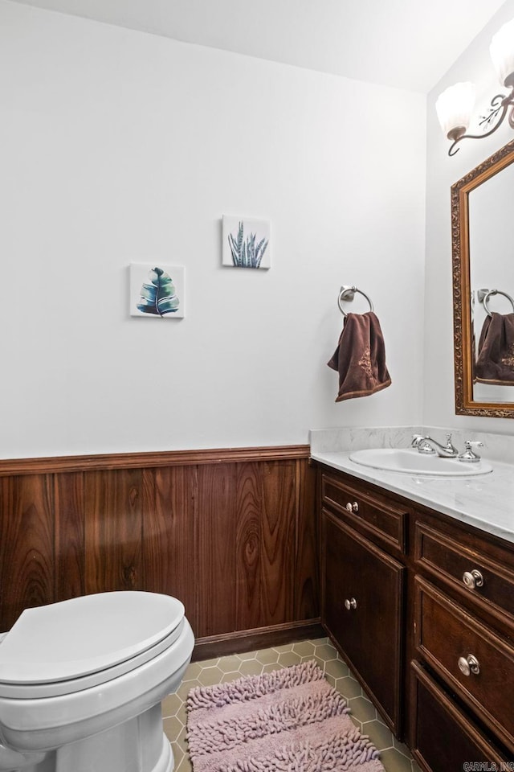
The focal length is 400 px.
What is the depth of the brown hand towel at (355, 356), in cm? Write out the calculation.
Opposite edges: (348, 312), (365, 396)
Actual span ≈ 35.0 cm
Span in the image = √((365 - 348)² + (396 - 312)²) = 86 px
Distance = focal length · actual span / span in the image = 400 · 35.0 / 86 = 162.8 cm
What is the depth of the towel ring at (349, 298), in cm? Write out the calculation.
Opposite edges: (337, 301), (372, 302)
Actual span ≈ 15.5 cm
Span in the image = √((372 - 337)² + (302 - 301)²) = 35 px
Distance = focal length · actual span / span in the image = 400 · 15.5 / 35 = 177.1 cm
